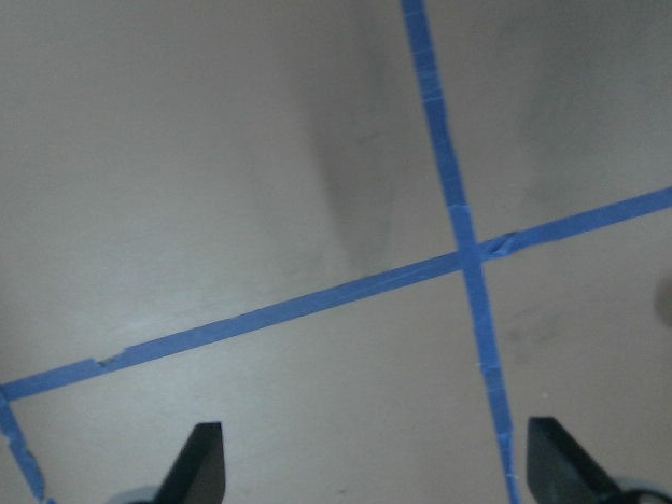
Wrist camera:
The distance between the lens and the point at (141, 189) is 22.8 centimeters.
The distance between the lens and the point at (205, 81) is 21.8 centimeters.
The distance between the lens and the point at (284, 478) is 27.0 centimeters.
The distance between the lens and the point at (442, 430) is 26.8 centimeters.
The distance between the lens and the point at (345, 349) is 25.3 centimeters.
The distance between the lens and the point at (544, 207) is 24.1 centimeters.
